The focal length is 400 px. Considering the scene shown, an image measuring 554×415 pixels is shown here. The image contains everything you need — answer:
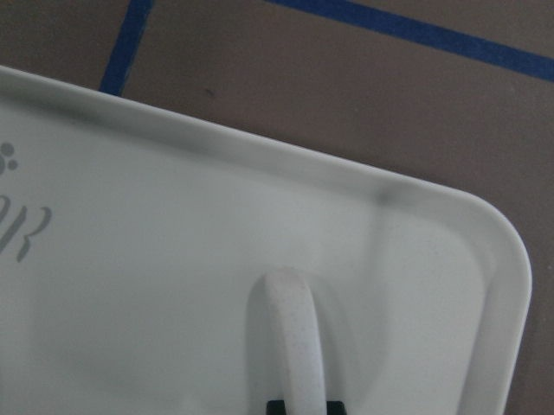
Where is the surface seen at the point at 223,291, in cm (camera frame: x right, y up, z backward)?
(-2.2, -3.3, -16.2)

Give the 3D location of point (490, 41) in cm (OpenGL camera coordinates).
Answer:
(9.0, 7.1, -16.9)

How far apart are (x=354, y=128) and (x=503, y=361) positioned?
10.9cm

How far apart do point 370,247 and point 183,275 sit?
0.076 metres

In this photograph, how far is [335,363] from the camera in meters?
0.159

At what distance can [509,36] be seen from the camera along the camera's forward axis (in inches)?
6.67

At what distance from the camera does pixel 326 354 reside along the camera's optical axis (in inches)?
6.27

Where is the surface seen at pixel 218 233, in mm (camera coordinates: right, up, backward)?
(-24, -10, -164)

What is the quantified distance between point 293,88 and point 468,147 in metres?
0.076

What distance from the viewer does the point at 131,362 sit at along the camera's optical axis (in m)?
0.159

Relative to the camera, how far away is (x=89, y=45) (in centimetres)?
16.9

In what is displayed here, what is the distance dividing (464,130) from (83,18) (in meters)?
0.166

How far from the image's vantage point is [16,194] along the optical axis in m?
0.166

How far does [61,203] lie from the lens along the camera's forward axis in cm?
16.6

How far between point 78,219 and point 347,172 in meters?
0.112

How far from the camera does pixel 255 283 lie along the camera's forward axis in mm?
162

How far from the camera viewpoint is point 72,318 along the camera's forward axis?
0.161m

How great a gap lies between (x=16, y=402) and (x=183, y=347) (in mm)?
69
